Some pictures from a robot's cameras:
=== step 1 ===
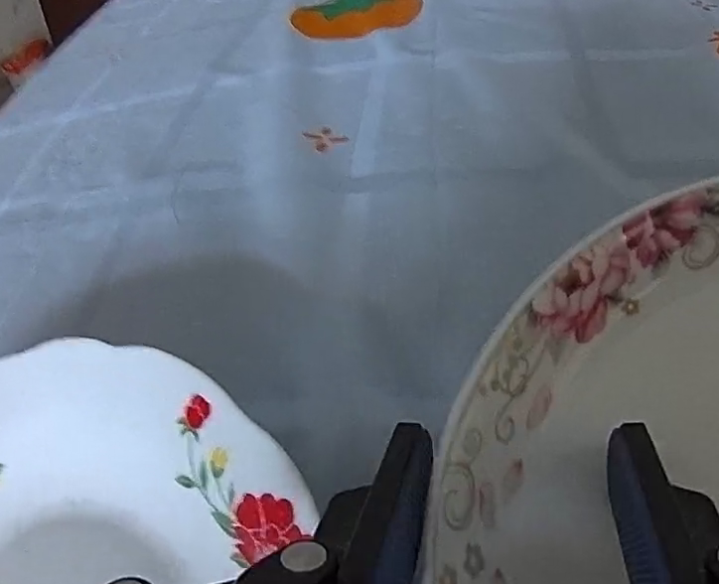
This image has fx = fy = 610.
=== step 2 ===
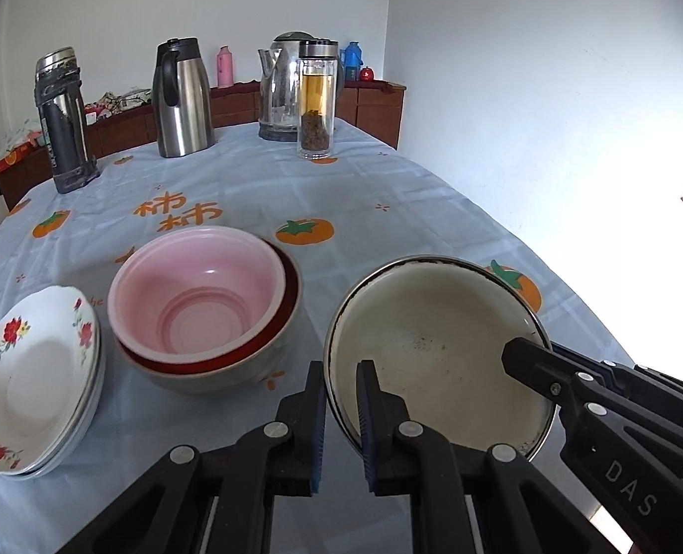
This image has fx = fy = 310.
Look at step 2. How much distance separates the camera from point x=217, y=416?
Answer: 172 mm
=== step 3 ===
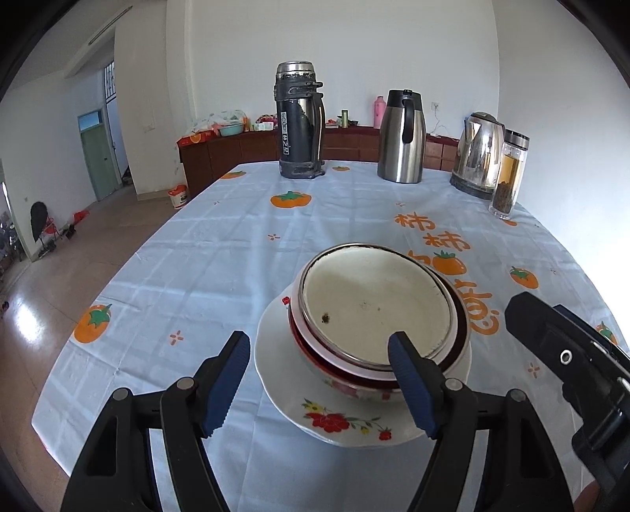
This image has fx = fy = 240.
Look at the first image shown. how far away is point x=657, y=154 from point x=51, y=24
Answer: 2883 mm
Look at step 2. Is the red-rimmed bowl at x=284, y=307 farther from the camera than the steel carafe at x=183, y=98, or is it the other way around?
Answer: the steel carafe
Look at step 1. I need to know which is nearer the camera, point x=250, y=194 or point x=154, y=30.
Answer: point x=250, y=194
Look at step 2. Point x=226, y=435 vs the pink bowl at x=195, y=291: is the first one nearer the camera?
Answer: yes
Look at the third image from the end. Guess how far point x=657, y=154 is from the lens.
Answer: 223 mm
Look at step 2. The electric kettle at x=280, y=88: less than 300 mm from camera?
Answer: no
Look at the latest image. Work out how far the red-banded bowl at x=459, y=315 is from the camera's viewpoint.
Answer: 147 mm
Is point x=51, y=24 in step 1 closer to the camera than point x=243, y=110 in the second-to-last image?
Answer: no
